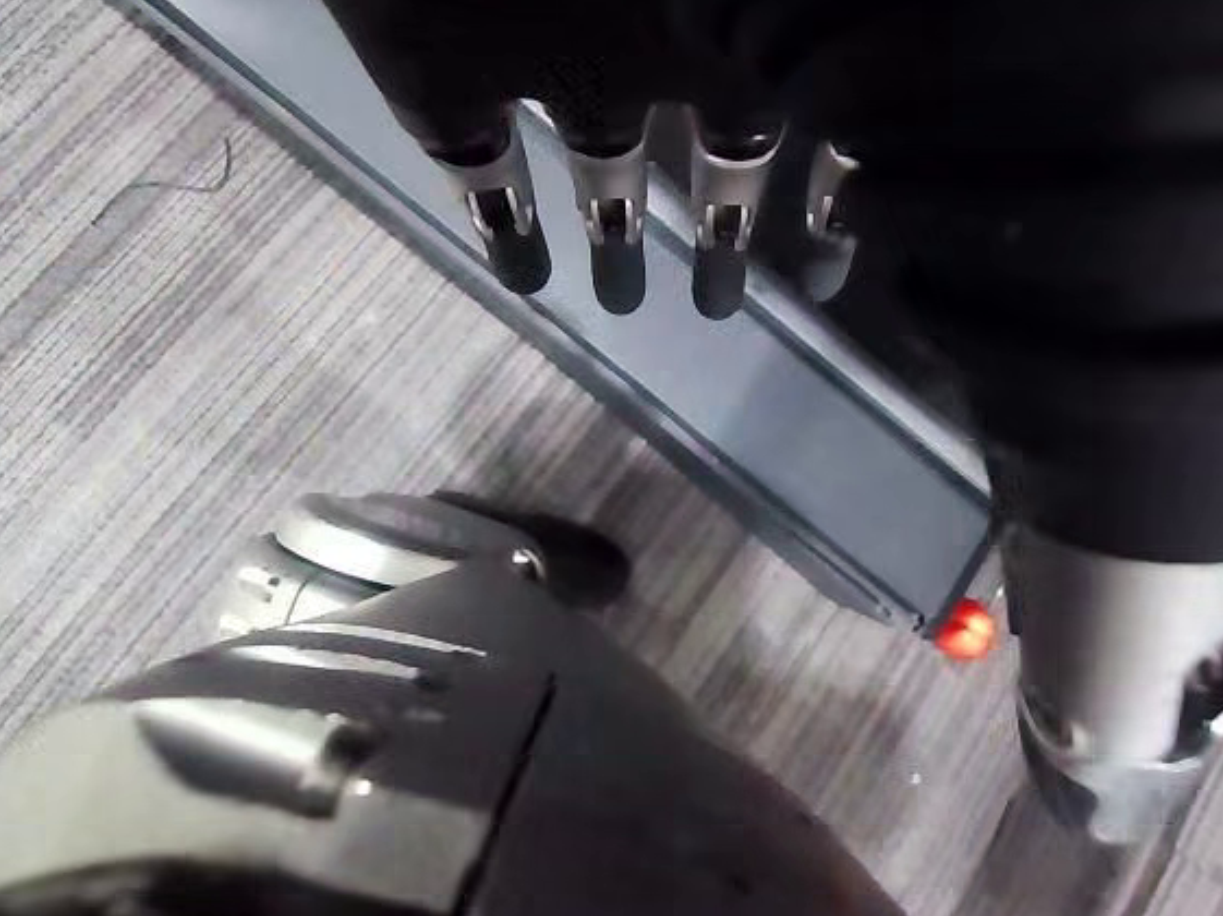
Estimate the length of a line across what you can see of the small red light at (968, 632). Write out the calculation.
Actual span ≈ 5.2 cm
Edge pixels: (952, 657), (985, 608)
Apparent span = √((985 − 952)² + (657 − 608)²) = 59 px
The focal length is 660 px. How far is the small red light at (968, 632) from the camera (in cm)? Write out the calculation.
Distance = focal length × actual span ÷ apparent span = 660 × 5.2 ÷ 59 = 58.2 cm
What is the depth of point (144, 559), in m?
0.511
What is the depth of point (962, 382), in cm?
7.8
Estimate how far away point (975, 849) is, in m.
0.669
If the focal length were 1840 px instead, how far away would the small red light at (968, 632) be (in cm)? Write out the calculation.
Distance = focal length × actual span ÷ apparent span = 1840 × 5.2 ÷ 59 = 162.2 cm
